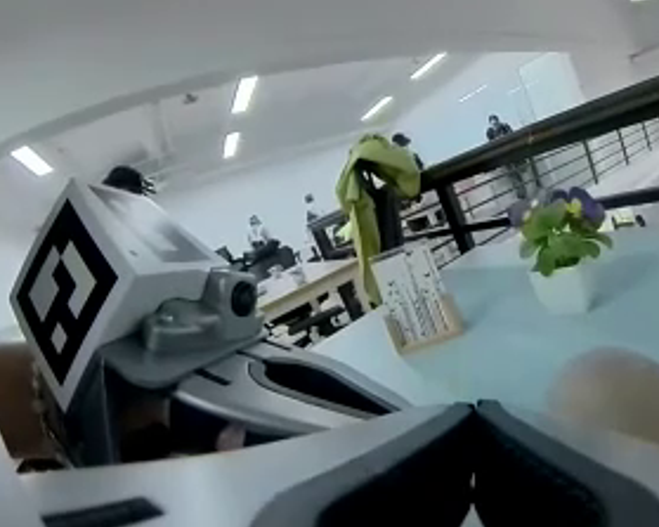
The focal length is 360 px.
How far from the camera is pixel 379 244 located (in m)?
1.18

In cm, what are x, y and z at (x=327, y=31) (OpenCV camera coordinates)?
(-14.0, -184.7, 267.8)

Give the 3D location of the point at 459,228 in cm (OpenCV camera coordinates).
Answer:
(43.6, -12.1, 116.9)

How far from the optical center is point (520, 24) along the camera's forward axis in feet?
10.30

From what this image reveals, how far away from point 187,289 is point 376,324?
0.54 m

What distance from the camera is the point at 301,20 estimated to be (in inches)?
101.92

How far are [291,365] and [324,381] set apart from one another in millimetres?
18

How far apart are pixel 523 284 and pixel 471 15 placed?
3723mm

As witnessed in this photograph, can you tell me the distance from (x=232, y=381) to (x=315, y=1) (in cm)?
322.2

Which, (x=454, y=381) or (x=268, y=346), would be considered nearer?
(x=268, y=346)

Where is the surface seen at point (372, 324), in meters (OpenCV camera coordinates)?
(0.077, 0.118, 0.695)

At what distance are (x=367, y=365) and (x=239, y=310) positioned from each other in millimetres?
379

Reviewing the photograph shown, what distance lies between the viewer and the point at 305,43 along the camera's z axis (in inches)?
104.30

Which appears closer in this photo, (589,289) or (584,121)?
(589,289)

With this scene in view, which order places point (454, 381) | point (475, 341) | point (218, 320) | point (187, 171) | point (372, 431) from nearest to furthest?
point (372, 431)
point (218, 320)
point (454, 381)
point (475, 341)
point (187, 171)

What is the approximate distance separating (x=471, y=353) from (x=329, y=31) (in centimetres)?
302.1

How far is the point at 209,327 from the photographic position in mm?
174

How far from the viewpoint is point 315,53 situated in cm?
269.2

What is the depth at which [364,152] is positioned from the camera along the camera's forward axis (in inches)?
45.01

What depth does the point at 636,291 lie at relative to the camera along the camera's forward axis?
31.2cm

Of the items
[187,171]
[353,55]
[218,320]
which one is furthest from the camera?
[187,171]

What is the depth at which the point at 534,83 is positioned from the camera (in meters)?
4.12

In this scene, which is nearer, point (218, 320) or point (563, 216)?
point (218, 320)
